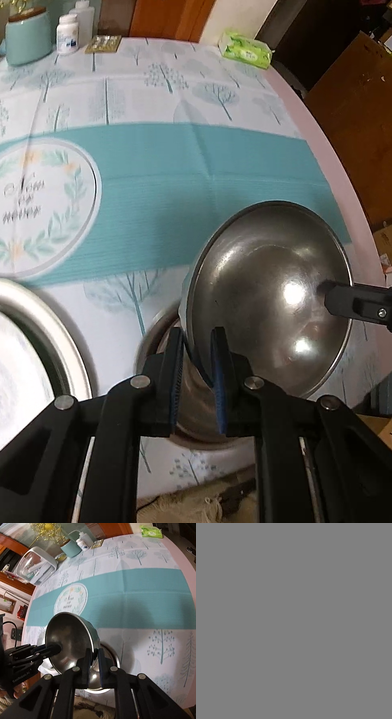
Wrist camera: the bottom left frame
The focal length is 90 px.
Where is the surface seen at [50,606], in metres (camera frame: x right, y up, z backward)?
(-0.264, 0.085, -0.463)

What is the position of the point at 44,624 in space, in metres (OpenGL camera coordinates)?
(-0.290, -0.014, -0.445)

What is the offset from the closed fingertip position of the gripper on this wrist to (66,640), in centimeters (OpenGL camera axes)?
(-5.7, 0.7, -4.3)

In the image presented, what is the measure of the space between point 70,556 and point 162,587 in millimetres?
611

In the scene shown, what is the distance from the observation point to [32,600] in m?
0.646

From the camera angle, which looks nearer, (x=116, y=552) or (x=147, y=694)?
(x=147, y=694)

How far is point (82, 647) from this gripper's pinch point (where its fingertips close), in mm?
41

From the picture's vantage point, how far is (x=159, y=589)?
9.25 inches

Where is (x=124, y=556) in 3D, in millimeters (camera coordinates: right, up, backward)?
(122, 300, -335)

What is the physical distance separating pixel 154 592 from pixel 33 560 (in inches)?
30.84

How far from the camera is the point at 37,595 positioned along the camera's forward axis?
622mm

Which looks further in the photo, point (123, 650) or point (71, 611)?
point (71, 611)

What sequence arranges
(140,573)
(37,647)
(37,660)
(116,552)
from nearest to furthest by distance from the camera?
(37,660)
(37,647)
(140,573)
(116,552)

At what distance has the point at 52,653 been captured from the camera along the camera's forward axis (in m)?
0.147

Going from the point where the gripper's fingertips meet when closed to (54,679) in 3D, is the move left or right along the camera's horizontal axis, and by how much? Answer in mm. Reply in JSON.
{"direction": "left", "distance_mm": 33}

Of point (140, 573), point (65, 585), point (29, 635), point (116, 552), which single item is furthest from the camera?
point (29, 635)

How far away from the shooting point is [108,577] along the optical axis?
1.102ft

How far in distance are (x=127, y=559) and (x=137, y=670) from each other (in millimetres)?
419

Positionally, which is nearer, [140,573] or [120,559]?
[140,573]

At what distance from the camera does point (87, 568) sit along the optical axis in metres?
0.411

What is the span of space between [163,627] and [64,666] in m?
0.261

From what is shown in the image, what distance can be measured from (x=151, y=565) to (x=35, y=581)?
764 millimetres

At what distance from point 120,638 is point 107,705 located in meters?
0.229

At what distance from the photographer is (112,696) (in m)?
0.206

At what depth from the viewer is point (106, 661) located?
9.2 cm

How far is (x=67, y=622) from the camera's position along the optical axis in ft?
0.531

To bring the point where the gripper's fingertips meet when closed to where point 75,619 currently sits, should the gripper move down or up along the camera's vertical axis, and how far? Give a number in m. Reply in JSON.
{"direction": "up", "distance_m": 0.046}
